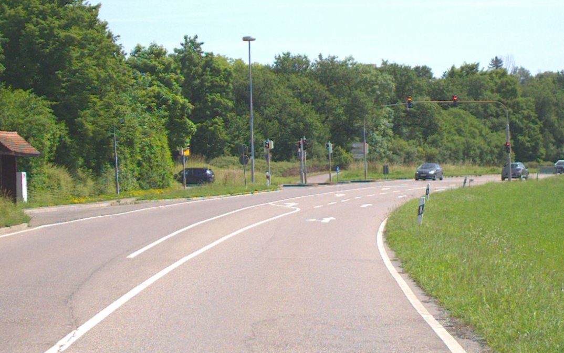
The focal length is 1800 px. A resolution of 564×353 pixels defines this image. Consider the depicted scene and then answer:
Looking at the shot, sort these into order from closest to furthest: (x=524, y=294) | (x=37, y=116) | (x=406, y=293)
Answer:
1. (x=524, y=294)
2. (x=406, y=293)
3. (x=37, y=116)

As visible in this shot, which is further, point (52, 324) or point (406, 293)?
point (406, 293)

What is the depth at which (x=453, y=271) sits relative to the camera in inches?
1031

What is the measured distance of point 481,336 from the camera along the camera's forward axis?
16.8 meters

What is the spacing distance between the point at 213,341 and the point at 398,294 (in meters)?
6.96

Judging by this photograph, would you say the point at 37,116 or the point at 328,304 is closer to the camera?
the point at 328,304

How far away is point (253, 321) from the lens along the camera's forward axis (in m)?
18.4

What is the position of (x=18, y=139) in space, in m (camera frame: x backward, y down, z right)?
(-69.32, -1.41, -10.19)

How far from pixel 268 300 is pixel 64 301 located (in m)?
2.43

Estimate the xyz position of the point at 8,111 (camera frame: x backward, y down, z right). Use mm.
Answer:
(-79587, -2847, -12109)

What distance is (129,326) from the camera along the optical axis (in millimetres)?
17459

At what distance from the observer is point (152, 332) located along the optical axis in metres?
16.8

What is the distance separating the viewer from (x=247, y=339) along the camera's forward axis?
1640 centimetres

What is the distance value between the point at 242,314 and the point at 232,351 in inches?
154

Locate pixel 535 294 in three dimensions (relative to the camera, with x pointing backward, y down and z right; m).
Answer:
(-19.68, 1.28, 2.77)

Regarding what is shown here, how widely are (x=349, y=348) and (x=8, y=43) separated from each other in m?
63.8

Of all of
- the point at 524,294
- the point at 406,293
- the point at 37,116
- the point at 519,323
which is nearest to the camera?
the point at 519,323

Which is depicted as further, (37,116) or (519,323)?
(37,116)

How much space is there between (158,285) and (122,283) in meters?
0.51

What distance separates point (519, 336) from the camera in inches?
615

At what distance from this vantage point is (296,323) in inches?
710

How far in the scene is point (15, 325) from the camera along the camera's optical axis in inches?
686

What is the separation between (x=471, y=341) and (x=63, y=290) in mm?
7716
